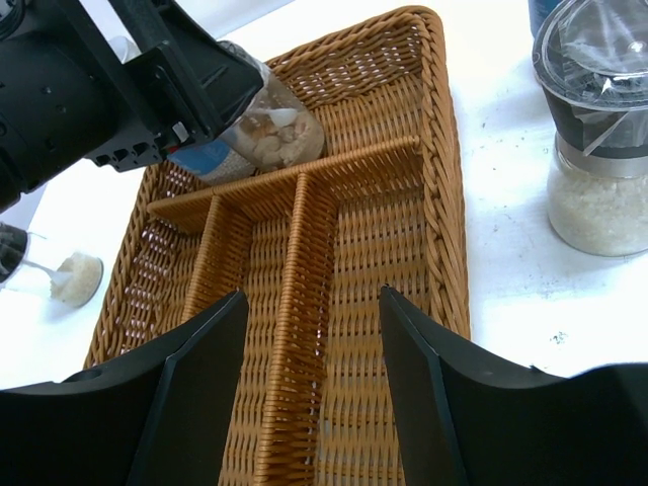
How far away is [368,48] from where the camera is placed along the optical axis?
318 millimetres

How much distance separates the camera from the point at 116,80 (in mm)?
185

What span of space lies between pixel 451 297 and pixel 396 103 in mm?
199

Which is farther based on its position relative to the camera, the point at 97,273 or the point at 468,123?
the point at 97,273

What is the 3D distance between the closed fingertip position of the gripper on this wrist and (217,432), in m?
0.057

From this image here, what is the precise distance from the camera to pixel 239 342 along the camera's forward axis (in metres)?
0.135

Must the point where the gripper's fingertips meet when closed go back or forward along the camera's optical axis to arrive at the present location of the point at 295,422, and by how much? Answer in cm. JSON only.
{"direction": "forward", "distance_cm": 8.4}

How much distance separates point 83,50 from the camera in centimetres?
17.7

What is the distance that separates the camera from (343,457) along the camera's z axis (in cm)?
24.0

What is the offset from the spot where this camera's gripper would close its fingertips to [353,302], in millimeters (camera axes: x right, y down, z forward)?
(25, 20, 130)

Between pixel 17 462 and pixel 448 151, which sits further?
pixel 448 151

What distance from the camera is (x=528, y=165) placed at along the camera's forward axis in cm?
26.5

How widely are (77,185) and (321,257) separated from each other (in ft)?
1.656

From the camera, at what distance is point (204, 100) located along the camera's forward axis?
0.200 meters

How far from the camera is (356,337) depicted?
0.267 metres

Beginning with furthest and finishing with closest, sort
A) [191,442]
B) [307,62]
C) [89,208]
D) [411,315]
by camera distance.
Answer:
1. [89,208]
2. [307,62]
3. [411,315]
4. [191,442]

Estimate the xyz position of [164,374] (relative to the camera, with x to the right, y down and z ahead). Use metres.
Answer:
(-0.031, 0.024, 0.076)

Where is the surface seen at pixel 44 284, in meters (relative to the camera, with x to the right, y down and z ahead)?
(-0.302, 0.040, 0.422)

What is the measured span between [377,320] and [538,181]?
5.46 inches

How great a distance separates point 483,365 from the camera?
0.076 meters

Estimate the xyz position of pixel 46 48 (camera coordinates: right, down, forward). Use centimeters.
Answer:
(-12.6, -8.9, 17.7)

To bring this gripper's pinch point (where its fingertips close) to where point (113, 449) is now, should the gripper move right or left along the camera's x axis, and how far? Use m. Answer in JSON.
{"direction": "left", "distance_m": 0.026}

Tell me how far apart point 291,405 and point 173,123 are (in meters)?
0.169

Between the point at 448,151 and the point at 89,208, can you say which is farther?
the point at 89,208

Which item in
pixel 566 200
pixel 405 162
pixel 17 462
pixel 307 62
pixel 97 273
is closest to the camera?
pixel 17 462

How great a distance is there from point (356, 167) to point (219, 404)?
197 millimetres

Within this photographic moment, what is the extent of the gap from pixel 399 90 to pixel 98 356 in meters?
0.327
